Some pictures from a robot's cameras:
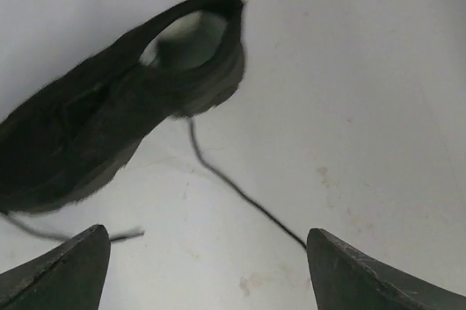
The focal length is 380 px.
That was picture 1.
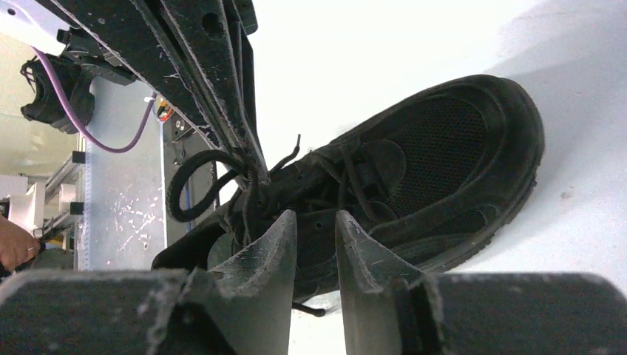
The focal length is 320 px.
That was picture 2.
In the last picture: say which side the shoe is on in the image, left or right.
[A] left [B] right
[B]
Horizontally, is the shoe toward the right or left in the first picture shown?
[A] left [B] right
[A]
